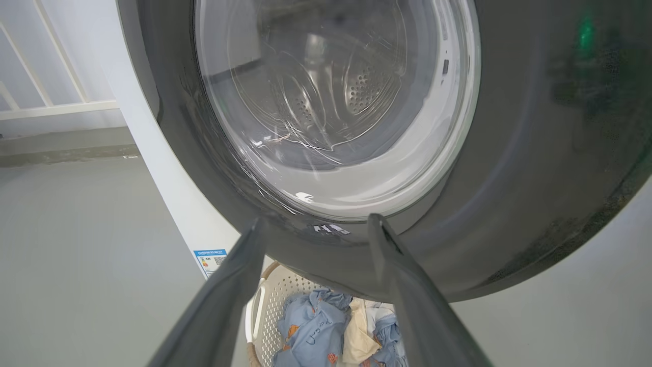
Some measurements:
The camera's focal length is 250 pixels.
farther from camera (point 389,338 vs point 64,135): Point 64,135.
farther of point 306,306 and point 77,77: Point 77,77.
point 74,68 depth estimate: 42 in.
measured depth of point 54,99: 44 in.
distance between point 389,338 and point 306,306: 6 in.
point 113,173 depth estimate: 42 in.
